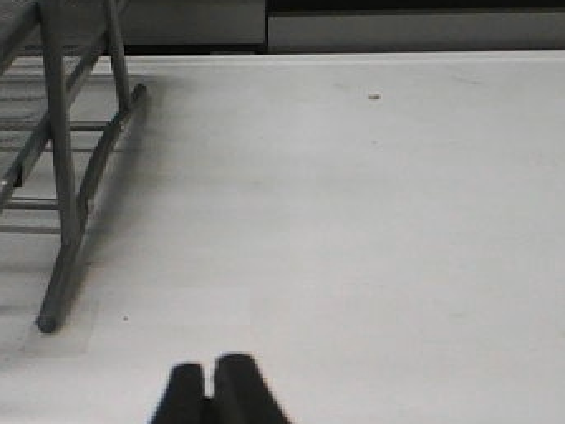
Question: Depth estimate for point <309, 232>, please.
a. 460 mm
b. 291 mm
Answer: a

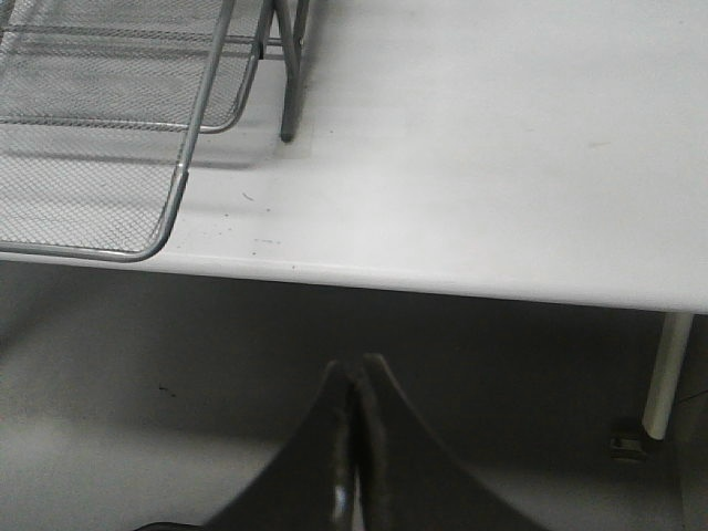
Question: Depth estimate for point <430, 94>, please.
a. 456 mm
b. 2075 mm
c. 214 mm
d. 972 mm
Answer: a

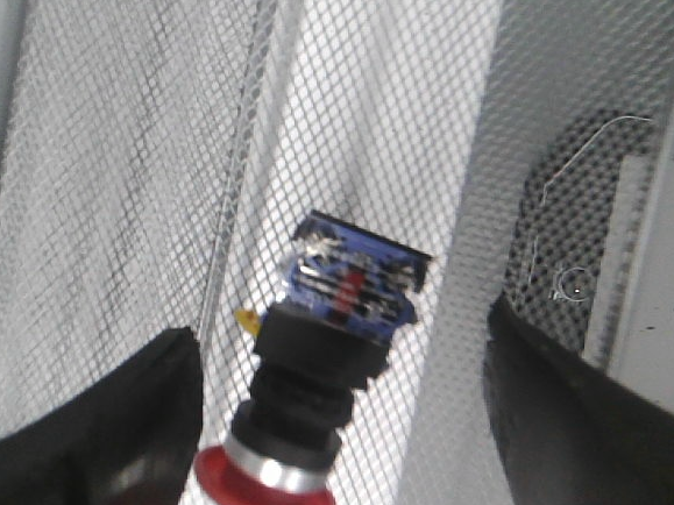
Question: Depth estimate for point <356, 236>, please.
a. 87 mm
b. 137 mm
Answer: b

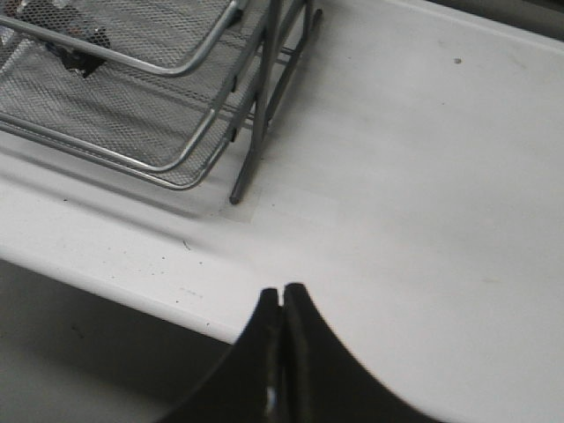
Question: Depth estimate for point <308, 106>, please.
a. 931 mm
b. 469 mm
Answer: b

